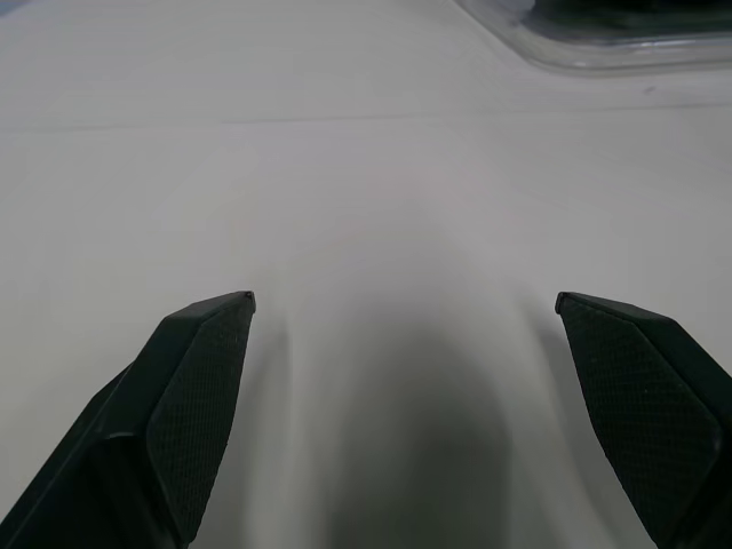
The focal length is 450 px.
**Does the point at [466, 296] fall at a range of less than 200mm from the camera? Format: JSON**
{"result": true}

**distance camera the point at [181, 515]
Give it in millimeters. Format: JSON**
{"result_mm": 64}

**Farther one, the point at [307, 342] or the point at [642, 365]? Format: JSON**
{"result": "point at [307, 342]"}

**How far does the point at [421, 452] lie from the point of view of this shot in millimeters? Format: JSON**
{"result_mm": 107}

**What's the camera's distance to the point at [493, 437] in millimeters? Format: JSON**
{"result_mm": 108}

